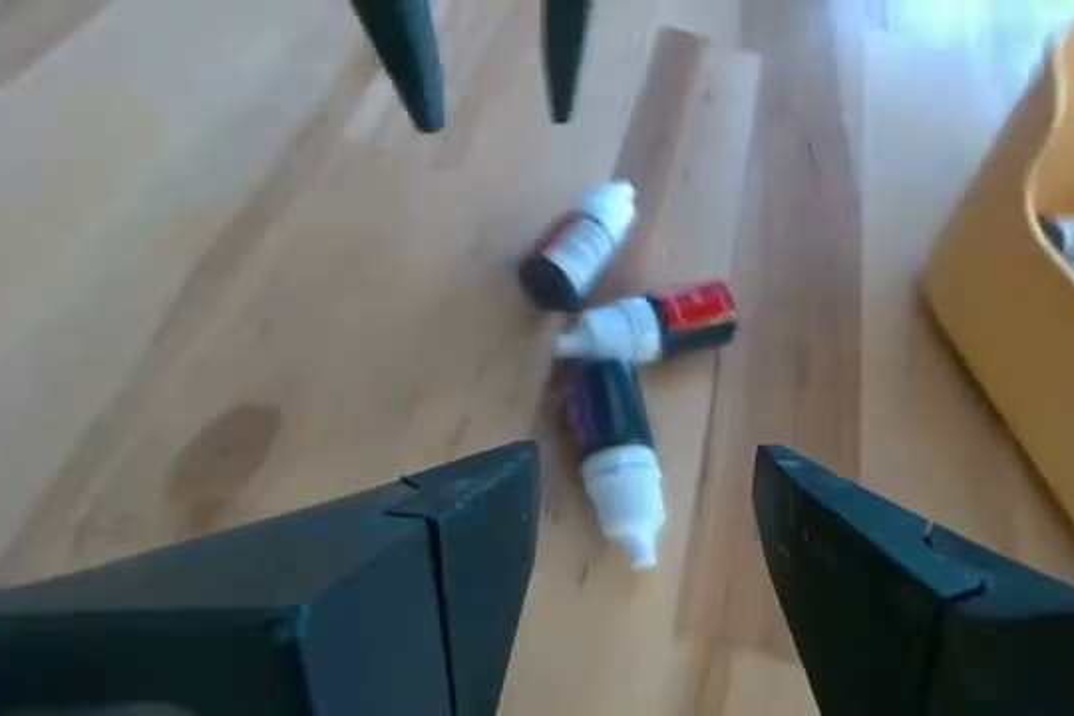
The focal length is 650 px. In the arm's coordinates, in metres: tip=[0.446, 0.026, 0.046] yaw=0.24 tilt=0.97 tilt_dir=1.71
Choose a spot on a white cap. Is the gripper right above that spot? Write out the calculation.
White cap: at (619, 468)
Spot straight below the gripper: (611, 550)
Gap right in the picture ≈ 0.001 m
Gap up in the picture ≈ 0.016 m
Picture right, in the arm's axes = (cos(yaw), sin(yaw)) = (cos(0.24), sin(0.24)) = (0.971, 0.238)
Picture up, in the arm's axes = (-sin(yaw), cos(yaw)) = (-0.238, 0.971)
Move = gap right × picture right + gap up × picture up = 0.001 × (0.971, 0.238) + 0.016 × (-0.238, 0.971) = (-0.003, 0.016) m
Target = tip + move = (0.446, 0.026) + (-0.003, 0.016) = (0.443, 0.042) m
Distance to move = √((-0.003)² + 0.016²) = 0.016 m
Lined up (within 0.02 m)? 0.016 < 0.02, so yes
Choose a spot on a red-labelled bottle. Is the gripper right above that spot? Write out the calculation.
Red-labelled bottle: at (665, 325)
Spot straight below the gripper: (611, 550)
Gap right in the picture ≈ 0.013 m
Gap up in the picture ≈ 0.057 m
Picture right, in the arm's axes = (cos(yaw), sin(yaw)) = (cos(0.24), sin(0.24)) = (0.971, 0.238)
Picture up, in the arm's axes = (-sin(yaw), cos(yaw)) = (-0.238, 0.971)
Move = gap right × picture right + gap up × picture up = 0.013 × (0.971, 0.238) + 0.057 × (-0.238, 0.971) = (-0.001, 0.058) m
Target = tip + move = (0.446, 0.026) + (-0.001, 0.058) = (0.445, 0.084) m
Distance to move = √((-0.001)² + 0.058²) = 0.058 m
Lined up (within 0.02 m)? 0.058 ≥ 0.02, so no
